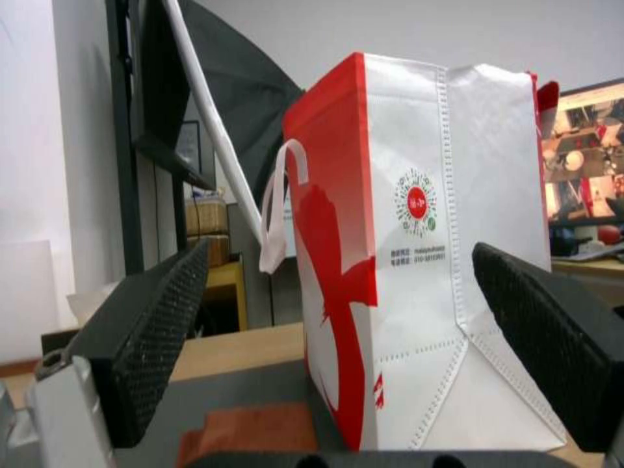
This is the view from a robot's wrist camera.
Query: How much distance separates the camera from the point at [320, 19], in meters? Just the number.
Result: 2.846
Query: So how far away from us is the point at [94, 378] in this picture, in meters? Just the number.
Result: 0.067
Query: Would you say the nearby takeout bag at [416, 259] or the point at [21, 257] is farther from the camera?
Result: point at [21, 257]
Query: Of the point at [586, 357] and the point at [148, 217], which sits deeper in the scene?
Result: point at [148, 217]
Query: For the point at [590, 234] and the point at [398, 49], which is farther from the camera?
Result: point at [398, 49]
